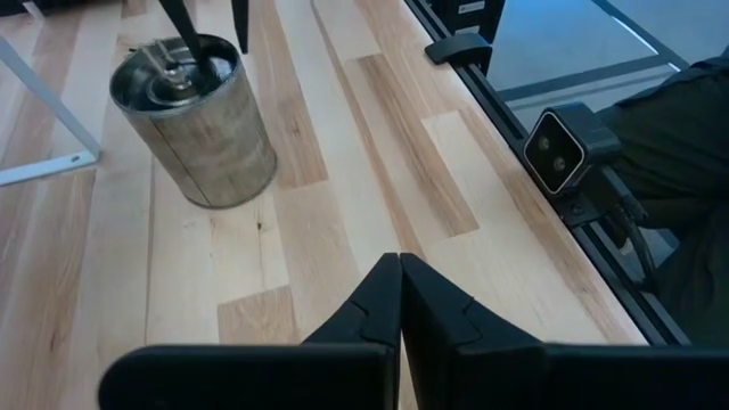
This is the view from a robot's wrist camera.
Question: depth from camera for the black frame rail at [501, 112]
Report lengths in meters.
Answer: 0.322 m from the camera.

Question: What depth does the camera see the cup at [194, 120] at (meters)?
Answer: Its depth is about 0.214 m.

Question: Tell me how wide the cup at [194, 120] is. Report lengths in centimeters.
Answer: Probably around 7.4 cm.

